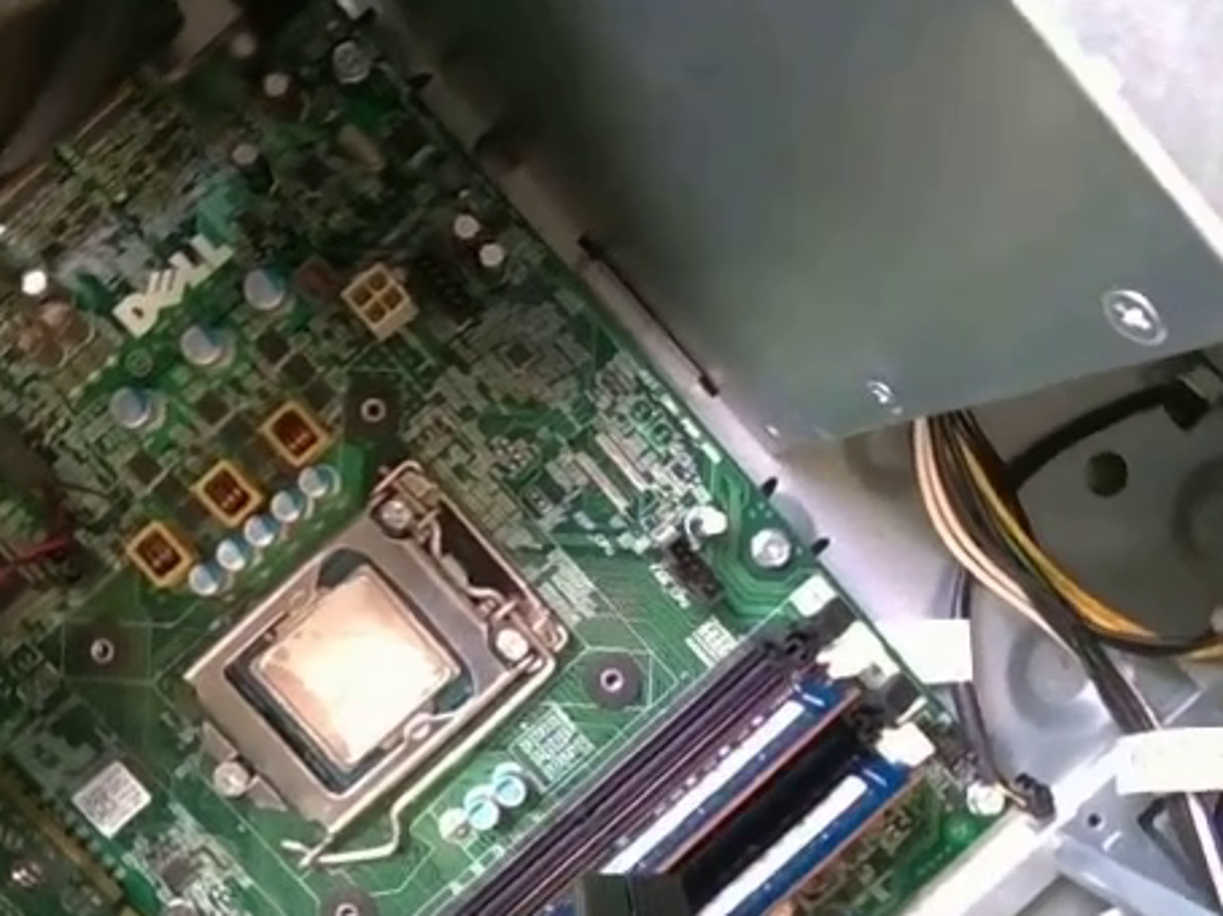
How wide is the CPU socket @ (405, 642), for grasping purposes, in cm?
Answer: around 7 cm
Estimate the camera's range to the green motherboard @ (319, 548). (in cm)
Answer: around 22 cm
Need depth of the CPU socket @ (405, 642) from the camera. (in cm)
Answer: around 22 cm
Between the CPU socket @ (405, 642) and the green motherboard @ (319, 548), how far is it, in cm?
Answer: around 3 cm
